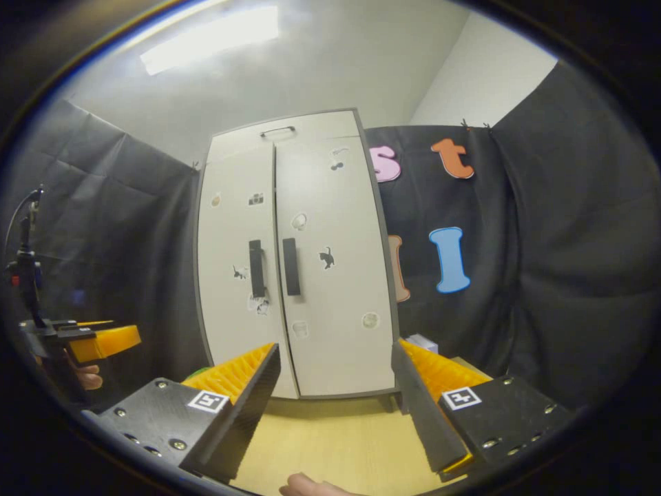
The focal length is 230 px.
camera-to-surface at (x=281, y=121) distance (metres): 0.640
depth reading for the surface at (x=228, y=103) (metres): 1.510
farther from lens, the surface at (x=520, y=252) or the surface at (x=306, y=200): surface at (x=520, y=252)
estimated 3D distance, the surface at (x=520, y=252) to the surface at (x=306, y=200) (metres): 1.041
the surface at (x=173, y=214) distance from lens (metres): 0.962
the surface at (x=439, y=348) z distance from camera (metres): 0.839
the surface at (x=458, y=181) range from camera (metres): 0.902
